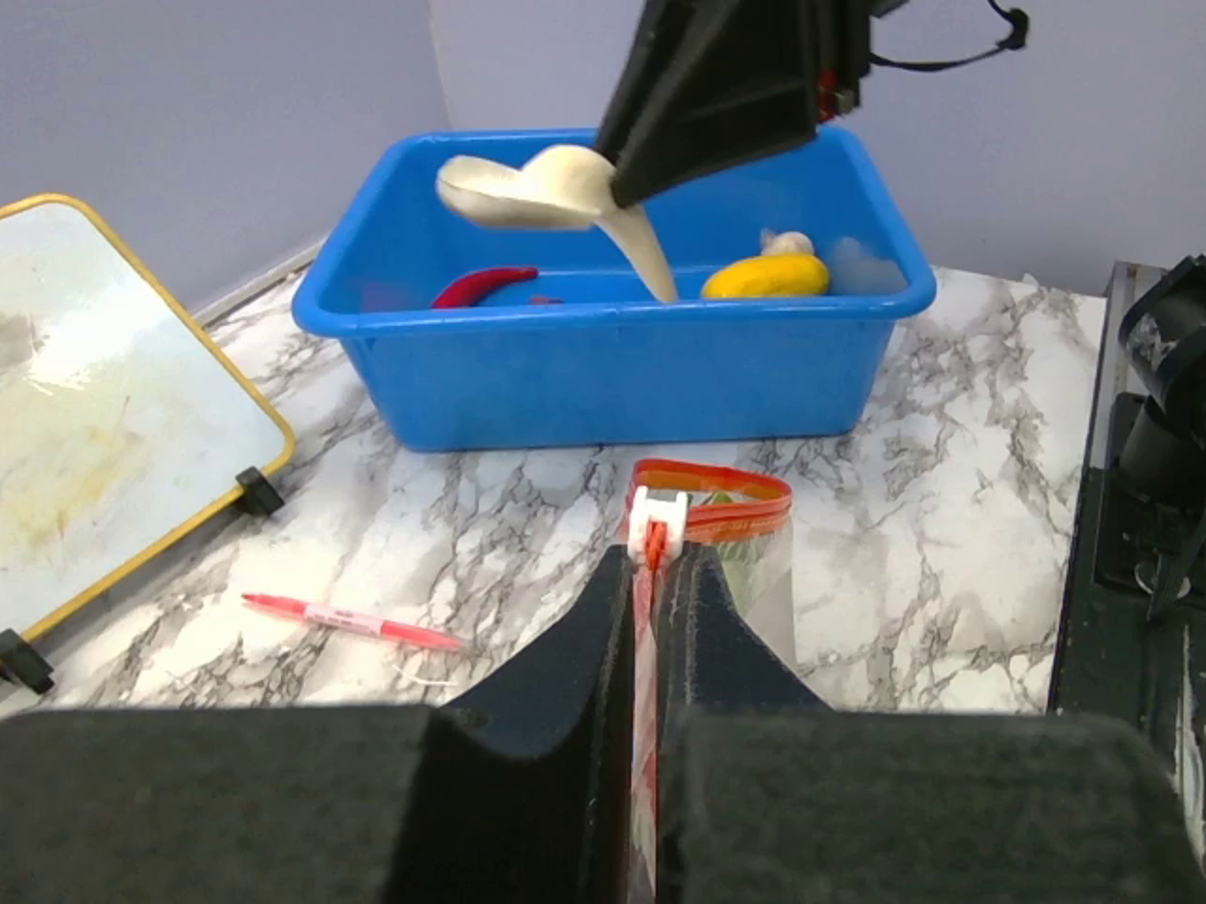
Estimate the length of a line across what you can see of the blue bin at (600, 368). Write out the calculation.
Physical size ≈ 38.7 cm
Edge pixels: (296, 294), (933, 281)
Size in the image = √((933 − 296)² + (294 − 281)²) = 637 px
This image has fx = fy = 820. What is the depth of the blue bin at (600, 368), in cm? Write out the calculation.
Depth = focal length × physical size / size in the image = 820 × 38.7 / 637 = 49.8 cm
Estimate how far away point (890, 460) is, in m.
0.56
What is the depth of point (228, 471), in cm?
50.4
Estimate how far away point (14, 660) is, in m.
0.41
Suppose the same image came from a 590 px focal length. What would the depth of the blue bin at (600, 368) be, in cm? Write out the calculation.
Depth = focal length × physical size / size in the image = 590 × 38.7 / 637 = 35.8 cm
